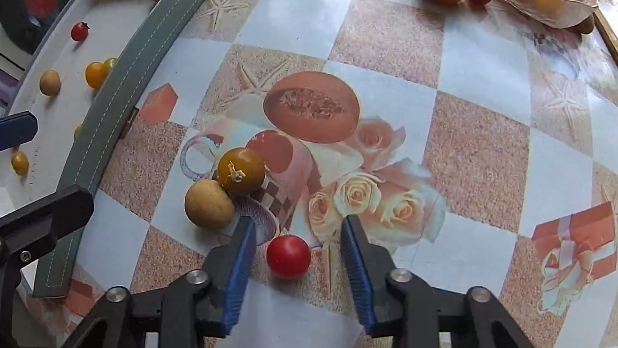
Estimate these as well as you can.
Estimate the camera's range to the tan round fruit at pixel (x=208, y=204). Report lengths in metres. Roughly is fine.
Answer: 0.12m
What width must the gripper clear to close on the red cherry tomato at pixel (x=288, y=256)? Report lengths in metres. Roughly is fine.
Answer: 0.02m
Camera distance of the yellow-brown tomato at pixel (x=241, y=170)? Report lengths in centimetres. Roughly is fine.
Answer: 13cm
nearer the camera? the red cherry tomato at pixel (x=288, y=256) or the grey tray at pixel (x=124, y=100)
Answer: the red cherry tomato
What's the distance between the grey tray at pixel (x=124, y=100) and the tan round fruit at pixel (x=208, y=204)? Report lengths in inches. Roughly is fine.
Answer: 4in
